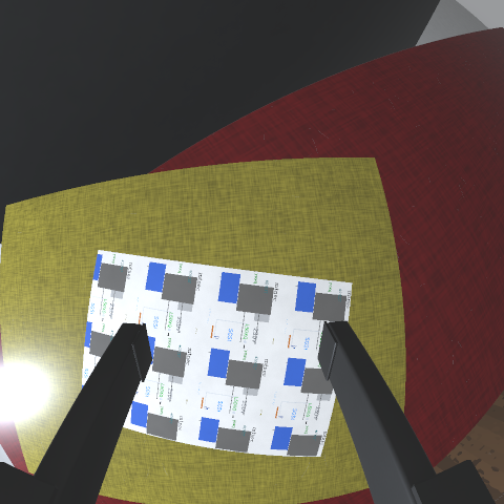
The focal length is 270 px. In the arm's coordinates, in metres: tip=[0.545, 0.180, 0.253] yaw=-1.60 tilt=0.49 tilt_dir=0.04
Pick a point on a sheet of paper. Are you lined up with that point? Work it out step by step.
Sheet of paper: at (221, 352)
Going straight down, the gripper lands at: (240, 320)
Offset right in the image ≈ -0.020 m
Offset up in the image ≈ -0.034 m
Image right, in the arm's axes = (cos(yaw), sin(yaw)) = (cos(-1.60), sin(-1.60)) = (-0.029, -1.000)
Image up, in the arm's axes = (-sin(yaw), cos(yaw)) = (1.000, -0.029)
Move = offset right * image right + offset up * image up = -0.020 * (-0.029, -1.000) + (-0.034) * (1.000, -0.029) = (-0.033, 0.021) m
Goal = tip + move = (0.545, 0.180) + (-0.033, 0.021) = (0.512, 0.201) m
Distance to move = sqrt((-0.033)^2 + 0.021^2) = 0.039 m
Lined up (within 0.02 m)? 0.039 >= 0.02, so no
